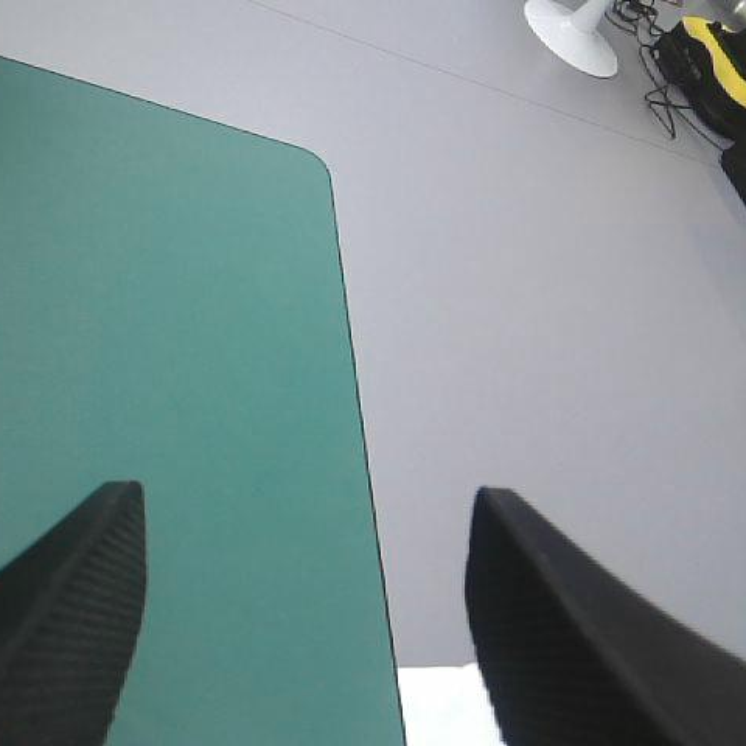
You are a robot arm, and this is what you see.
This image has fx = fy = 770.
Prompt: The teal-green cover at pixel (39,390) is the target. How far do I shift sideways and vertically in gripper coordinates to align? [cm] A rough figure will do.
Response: 18 centimetres to the left; 14 centimetres down.

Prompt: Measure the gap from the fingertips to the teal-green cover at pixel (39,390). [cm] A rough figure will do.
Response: 43 centimetres.

